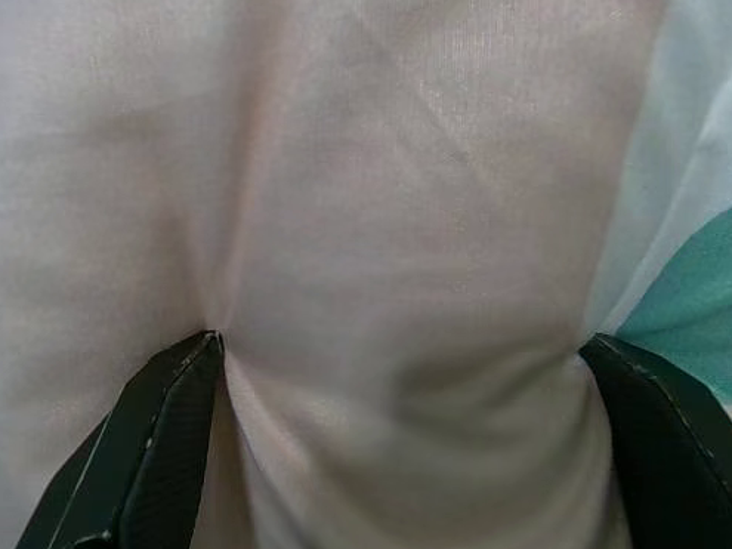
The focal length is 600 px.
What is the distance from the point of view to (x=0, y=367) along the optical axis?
97 mm

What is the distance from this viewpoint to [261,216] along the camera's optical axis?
0.090 m

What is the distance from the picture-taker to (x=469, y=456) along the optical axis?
0.096 meters

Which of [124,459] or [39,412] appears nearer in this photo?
[124,459]

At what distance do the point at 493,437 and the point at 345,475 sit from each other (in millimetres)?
25

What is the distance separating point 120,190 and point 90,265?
0.043ft

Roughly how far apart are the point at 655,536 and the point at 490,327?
1.51 inches

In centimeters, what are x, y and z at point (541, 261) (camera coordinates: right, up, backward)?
(2.6, 0.2, -9.0)

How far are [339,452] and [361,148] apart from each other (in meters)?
0.048

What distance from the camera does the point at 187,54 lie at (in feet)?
0.272

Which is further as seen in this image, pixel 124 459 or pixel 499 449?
pixel 499 449

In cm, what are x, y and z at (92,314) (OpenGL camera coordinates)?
(-4.4, -0.6, -9.4)

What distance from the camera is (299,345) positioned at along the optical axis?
9.5 centimetres

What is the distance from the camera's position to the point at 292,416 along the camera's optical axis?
98 millimetres

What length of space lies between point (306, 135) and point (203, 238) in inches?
0.96

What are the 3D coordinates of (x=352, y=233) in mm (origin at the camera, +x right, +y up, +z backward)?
(-2, 6, -88)

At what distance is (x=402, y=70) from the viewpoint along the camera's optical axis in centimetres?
8.1

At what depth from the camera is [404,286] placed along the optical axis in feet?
0.291

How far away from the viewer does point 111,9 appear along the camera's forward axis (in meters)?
0.081
